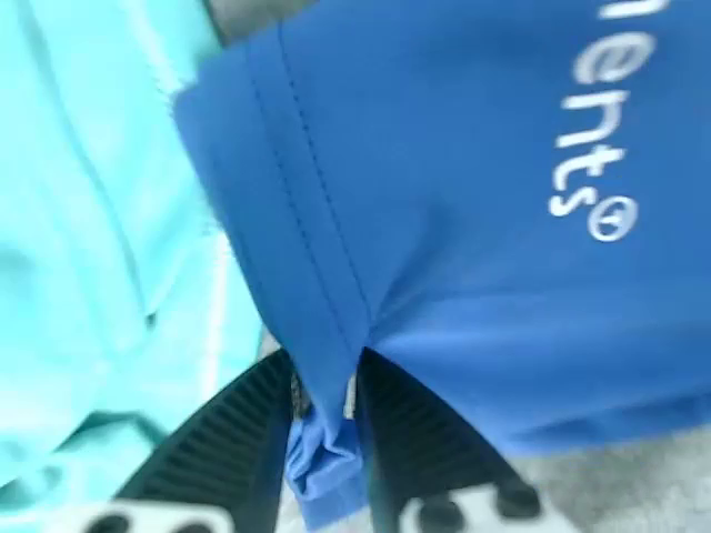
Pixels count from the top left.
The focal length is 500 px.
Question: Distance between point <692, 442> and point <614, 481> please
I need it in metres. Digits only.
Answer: 0.037

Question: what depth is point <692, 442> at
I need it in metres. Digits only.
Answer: 0.217

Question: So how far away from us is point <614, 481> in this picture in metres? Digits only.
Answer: 0.223

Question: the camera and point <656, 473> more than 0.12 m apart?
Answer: yes

